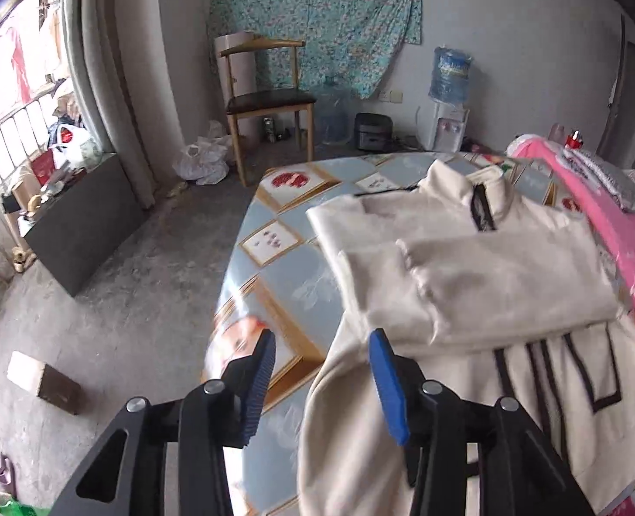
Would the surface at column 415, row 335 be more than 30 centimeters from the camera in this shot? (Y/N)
N

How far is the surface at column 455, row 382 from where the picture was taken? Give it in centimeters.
Looks like 19.0 centimeters.

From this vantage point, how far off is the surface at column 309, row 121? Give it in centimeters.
It's about 111.4 centimeters away.

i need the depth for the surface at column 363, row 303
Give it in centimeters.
23.6 centimeters or so.

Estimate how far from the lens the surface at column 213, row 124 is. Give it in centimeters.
Roughly 136.5 centimeters from the viewpoint.

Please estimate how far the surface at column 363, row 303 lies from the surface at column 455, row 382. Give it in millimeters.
That's roughly 112 millimeters.

